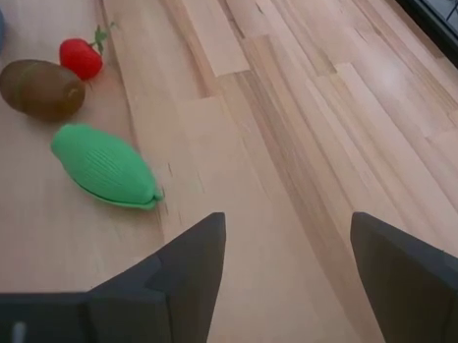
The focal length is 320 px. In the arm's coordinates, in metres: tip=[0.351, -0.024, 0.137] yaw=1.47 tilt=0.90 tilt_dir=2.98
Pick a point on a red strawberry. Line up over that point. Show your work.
Red strawberry: pixel (81, 58)
Spot straight below the gripper: (260, 297)
Gap right in the picture ≈ -0.177 m
Gap up in the picture ≈ 0.206 m
Picture right, in the arm's axes = (cos(yaw), sin(yaw)) = (cos(1.47), sin(1.47)) = (0.101, 0.995)
Picture up, in the arm's axes = (-sin(yaw), cos(yaw)) = (-0.995, 0.101)
Move = gap right × picture right + gap up × picture up = -0.177 × (0.101, 0.995) + 0.206 × (-0.995, 0.101) = (-0.223, -0.155) m
Target = tip + move = (0.351, -0.024) + (-0.223, -0.155) = (0.128, -0.179) m
Distance to move = √((-0.223)² + (-0.155)²) = 0.272 m
Already lined up (within 0.02 m)? 0.272 ≥ 0.02, so no
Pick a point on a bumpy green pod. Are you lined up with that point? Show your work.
Bumpy green pod: pixel (104, 165)
Spot straight below the gripper: (260, 297)
Gap right in the picture ≈ -0.121 m
Gap up in the picture ≈ 0.083 m
Picture right, in the arm's axes = (cos(yaw), sin(yaw)) = (cos(1.47), sin(1.47)) = (0.101, 0.995)
Picture up, in the arm's axes = (-sin(yaw), cos(yaw)) = (-0.995, 0.101)
Move = gap right × picture right + gap up × picture up = -0.121 × (0.101, 0.995) + 0.083 × (-0.995, 0.101) = (-0.095, -0.112) m
Target = tip + move = (0.351, -0.024) + (-0.095, -0.112) = (0.256, -0.136) m
Distance to move = √((-0.095)² + (-0.112)²) = 0.147 m
Lined up (within 0.02 m)? 0.147 ≥ 0.02, so no
